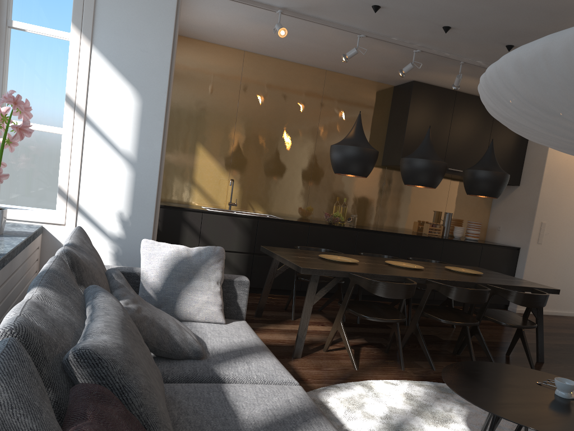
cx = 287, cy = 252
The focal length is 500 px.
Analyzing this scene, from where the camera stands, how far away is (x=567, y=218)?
6.85 metres

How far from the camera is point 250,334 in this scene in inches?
105

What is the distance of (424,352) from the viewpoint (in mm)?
3929

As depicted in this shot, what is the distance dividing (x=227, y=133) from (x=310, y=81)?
1265 mm

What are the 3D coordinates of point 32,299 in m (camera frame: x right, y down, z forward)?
(-0.63, 0.12, 1.23)

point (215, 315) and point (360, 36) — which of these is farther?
point (360, 36)

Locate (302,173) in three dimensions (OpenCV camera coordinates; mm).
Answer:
(206, -1027, 6395)

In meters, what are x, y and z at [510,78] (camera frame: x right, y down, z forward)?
(0.59, -0.46, 1.31)

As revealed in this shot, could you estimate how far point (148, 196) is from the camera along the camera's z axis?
10.1 feet

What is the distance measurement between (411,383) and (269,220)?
2742mm

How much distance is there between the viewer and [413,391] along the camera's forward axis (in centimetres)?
330

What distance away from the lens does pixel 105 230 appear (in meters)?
3.04

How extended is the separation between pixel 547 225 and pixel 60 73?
1828cm

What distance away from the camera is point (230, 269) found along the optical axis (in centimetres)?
556

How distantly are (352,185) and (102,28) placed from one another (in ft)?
14.0

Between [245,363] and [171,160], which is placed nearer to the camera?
[245,363]

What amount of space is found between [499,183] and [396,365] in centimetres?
197

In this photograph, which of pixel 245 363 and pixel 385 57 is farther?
pixel 385 57

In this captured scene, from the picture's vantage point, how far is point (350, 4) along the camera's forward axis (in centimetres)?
407

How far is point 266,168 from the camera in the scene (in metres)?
6.23

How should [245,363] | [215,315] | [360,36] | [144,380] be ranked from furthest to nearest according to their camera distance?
[360,36] > [215,315] > [245,363] > [144,380]

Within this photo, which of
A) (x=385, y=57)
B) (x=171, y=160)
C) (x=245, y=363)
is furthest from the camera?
(x=171, y=160)

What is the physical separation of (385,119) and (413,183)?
2604mm
